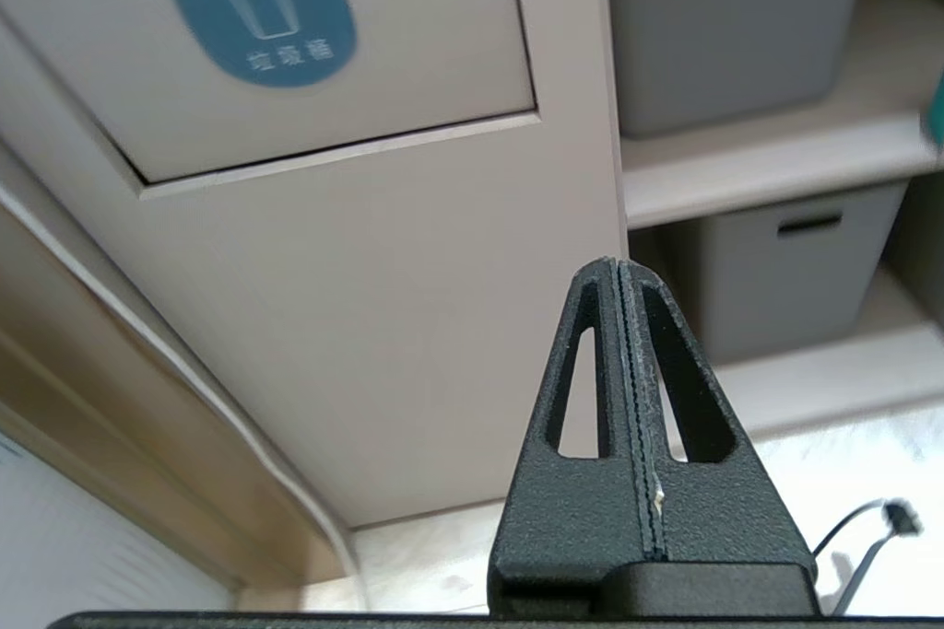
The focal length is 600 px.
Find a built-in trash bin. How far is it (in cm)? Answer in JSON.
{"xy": [417, 48], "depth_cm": 40.0}
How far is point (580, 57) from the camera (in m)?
0.411
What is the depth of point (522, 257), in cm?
52.8
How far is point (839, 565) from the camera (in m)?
0.680
